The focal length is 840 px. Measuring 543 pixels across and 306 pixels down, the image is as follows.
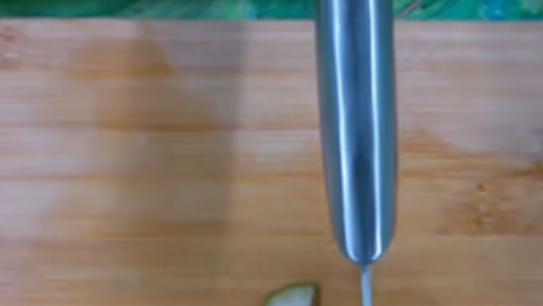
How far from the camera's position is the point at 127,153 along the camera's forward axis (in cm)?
31.7

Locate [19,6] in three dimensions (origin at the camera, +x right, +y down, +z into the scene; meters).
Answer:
(-0.093, -0.055, 0.332)

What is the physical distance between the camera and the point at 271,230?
30.9 cm

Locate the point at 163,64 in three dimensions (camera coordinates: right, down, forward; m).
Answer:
(-0.039, -0.033, 0.318)

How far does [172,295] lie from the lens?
31.2 cm

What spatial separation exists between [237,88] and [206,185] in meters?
0.037

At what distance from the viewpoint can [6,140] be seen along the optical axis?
12.71 inches

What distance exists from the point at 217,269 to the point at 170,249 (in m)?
0.019

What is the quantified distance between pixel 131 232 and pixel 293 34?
0.093m

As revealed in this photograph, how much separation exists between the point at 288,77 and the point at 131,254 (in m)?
0.086

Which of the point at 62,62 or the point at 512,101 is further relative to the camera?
the point at 62,62

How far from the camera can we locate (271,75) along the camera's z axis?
0.312 metres

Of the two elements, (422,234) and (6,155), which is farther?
(6,155)

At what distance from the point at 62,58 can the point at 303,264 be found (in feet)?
0.380

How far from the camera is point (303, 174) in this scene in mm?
309

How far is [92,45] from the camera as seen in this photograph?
32.1cm

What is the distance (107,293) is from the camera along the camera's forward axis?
1.035 feet

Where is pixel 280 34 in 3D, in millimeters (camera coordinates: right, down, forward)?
(3, -44, 313)

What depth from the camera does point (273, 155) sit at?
31.1 centimetres

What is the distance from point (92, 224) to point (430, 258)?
0.123m
